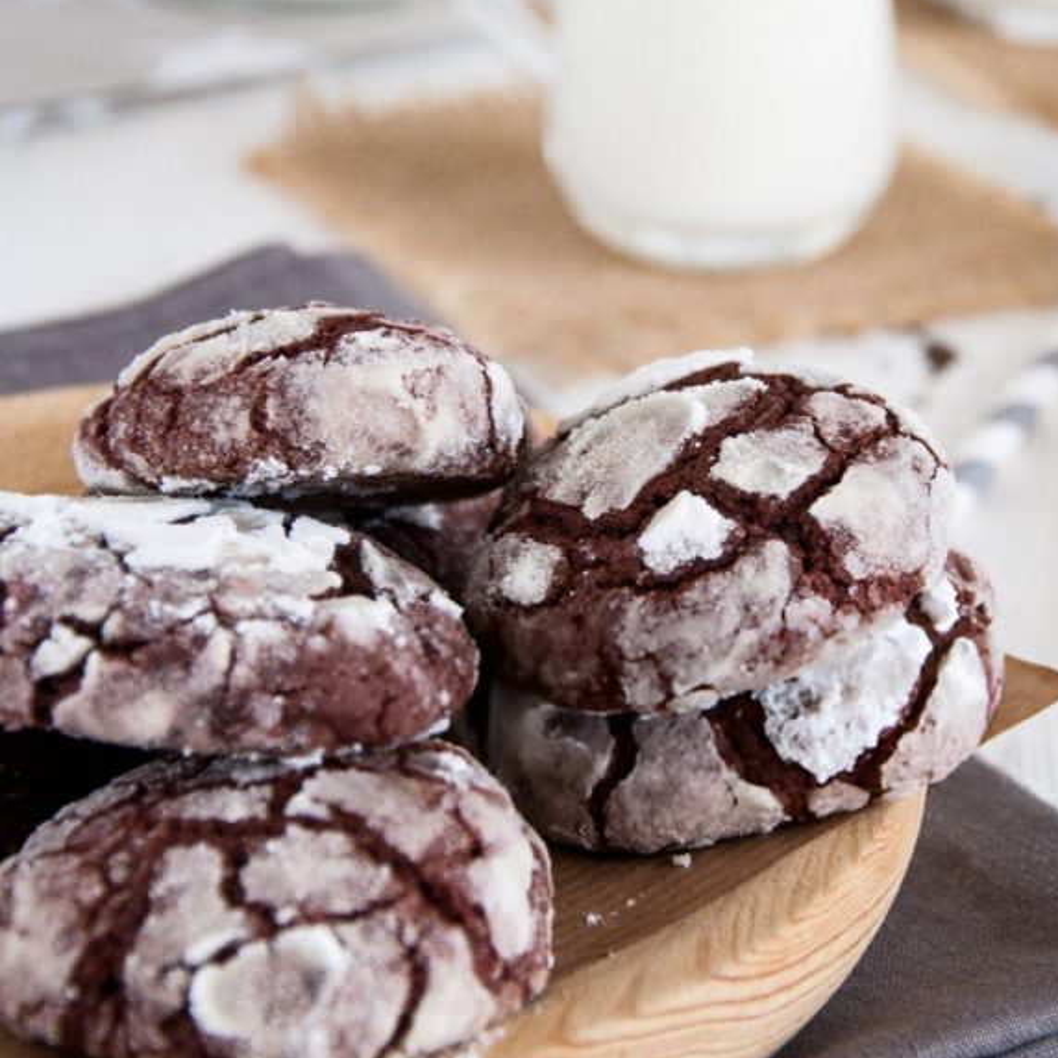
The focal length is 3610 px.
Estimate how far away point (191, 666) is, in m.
0.44
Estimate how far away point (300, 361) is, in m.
0.46
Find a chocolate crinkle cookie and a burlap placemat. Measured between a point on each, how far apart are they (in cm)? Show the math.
Chocolate crinkle cookie: at (764, 737), depth: about 46.5 cm
Burlap placemat: at (611, 304), depth: about 67.9 cm
Difference in the image plane: about 6.2 cm
Depth difference = 67.9 - 46.5 = 21.4 cm
Total distance = sqrt(difference in the image plane^2 + depth difference^2) = sqrt(6.2^2 + 21.4^2) = 22.3 cm
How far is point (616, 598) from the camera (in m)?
0.46
